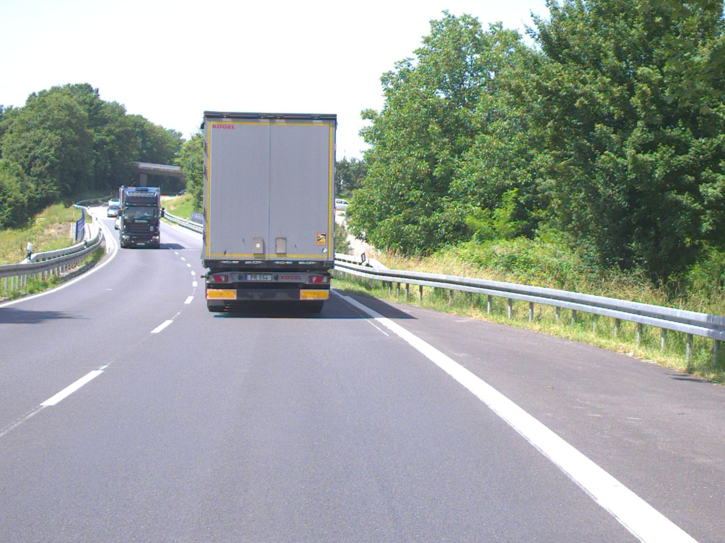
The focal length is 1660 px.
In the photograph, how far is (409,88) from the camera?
7694 cm

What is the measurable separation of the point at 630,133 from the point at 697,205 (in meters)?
2.11

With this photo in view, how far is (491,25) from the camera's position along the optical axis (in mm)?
78593

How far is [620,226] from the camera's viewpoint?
1507 inches

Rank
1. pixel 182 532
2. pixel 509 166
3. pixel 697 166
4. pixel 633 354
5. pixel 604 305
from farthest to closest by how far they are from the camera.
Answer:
1. pixel 509 166
2. pixel 697 166
3. pixel 604 305
4. pixel 633 354
5. pixel 182 532

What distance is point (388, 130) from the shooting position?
7942 cm

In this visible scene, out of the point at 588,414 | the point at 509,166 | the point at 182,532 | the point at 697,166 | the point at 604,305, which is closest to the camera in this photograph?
the point at 182,532

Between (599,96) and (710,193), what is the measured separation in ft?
11.3

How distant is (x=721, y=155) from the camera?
118ft

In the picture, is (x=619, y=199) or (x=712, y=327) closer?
(x=712, y=327)

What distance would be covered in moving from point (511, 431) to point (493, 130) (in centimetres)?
6214

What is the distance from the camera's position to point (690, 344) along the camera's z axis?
2413 centimetres

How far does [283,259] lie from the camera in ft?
115

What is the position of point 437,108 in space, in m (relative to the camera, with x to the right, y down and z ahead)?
(3.43, -7.38, 75.85)

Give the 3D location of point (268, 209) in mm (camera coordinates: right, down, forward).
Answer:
(-1775, -1164, 31504)

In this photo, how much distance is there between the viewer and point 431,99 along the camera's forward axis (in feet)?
249

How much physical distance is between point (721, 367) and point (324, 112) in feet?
41.2

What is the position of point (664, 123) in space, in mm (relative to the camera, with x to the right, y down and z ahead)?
(6644, -3234, 36492)

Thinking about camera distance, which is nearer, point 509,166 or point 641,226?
point 641,226

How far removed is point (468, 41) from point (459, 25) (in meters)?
2.20

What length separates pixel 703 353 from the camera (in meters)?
21.8

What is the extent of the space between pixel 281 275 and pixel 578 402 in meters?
19.8

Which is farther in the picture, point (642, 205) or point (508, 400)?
point (642, 205)
